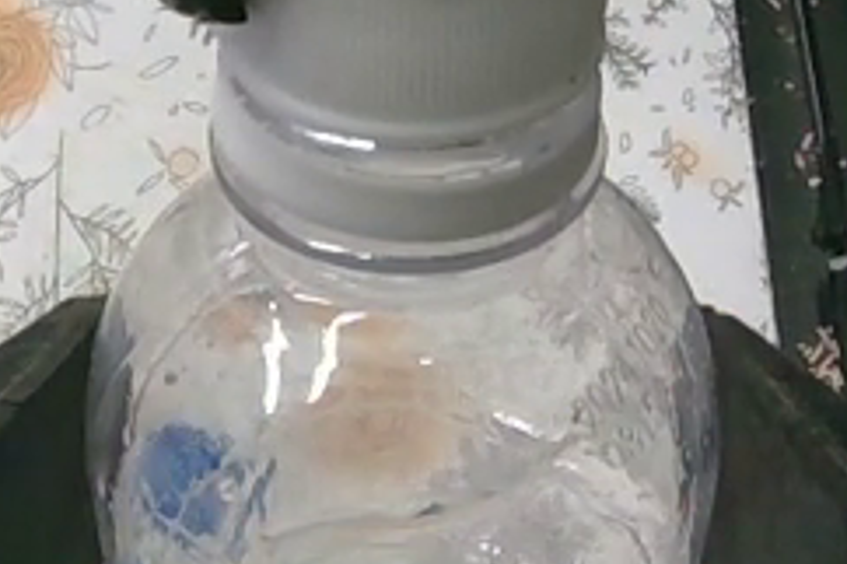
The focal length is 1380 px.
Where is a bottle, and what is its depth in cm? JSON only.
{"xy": [400, 422], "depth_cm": 11.0}
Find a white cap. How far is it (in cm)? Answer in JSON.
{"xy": [411, 75], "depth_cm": 9.4}
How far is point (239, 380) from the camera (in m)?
0.113
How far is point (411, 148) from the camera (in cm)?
9.7
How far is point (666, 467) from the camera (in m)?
0.121
